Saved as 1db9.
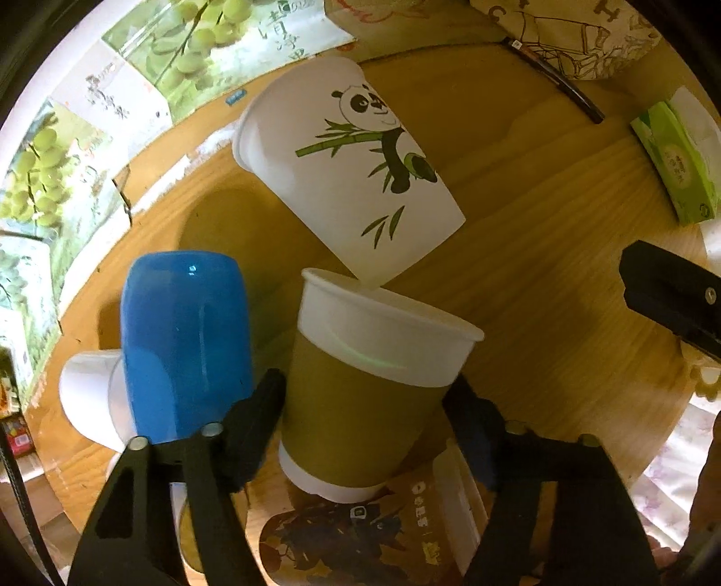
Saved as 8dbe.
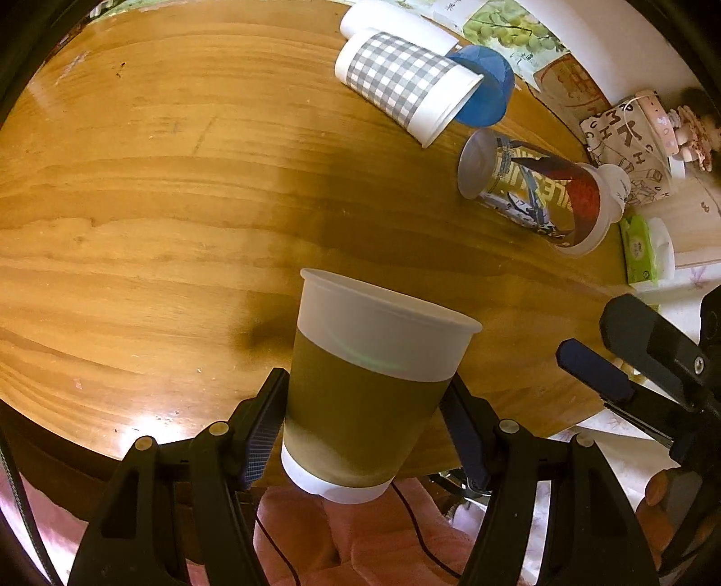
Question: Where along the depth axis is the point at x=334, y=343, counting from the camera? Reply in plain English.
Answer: The distance from the camera to the point at x=334, y=343 is 3.0 inches.

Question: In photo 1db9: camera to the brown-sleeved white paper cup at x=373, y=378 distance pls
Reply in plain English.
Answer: In camera coordinates, the brown-sleeved white paper cup at x=373, y=378 has a depth of 3.0 inches.

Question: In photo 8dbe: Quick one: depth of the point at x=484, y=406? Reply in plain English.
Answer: Looking through the camera, the point at x=484, y=406 is about 3.2 inches away.

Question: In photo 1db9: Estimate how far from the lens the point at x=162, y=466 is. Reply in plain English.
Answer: Looking through the camera, the point at x=162, y=466 is about 2.3 inches away.

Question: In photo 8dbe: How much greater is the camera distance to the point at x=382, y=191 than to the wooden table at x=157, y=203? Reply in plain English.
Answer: Taking the wooden table at x=157, y=203 as the reference, the point at x=382, y=191 is farther away by 1.9 inches.

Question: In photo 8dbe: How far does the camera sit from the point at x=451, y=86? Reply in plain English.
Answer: The point at x=451, y=86 has a depth from the camera of 4.7 inches.

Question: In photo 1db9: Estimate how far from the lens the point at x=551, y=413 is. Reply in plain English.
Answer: The scene depth at the point at x=551, y=413 is 5.5 inches.

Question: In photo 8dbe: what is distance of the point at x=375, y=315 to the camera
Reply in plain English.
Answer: The scene depth at the point at x=375, y=315 is 2.8 inches.

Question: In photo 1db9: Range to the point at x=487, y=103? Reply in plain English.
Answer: The estimated depth of the point at x=487, y=103 from the camera is 5.7 inches.

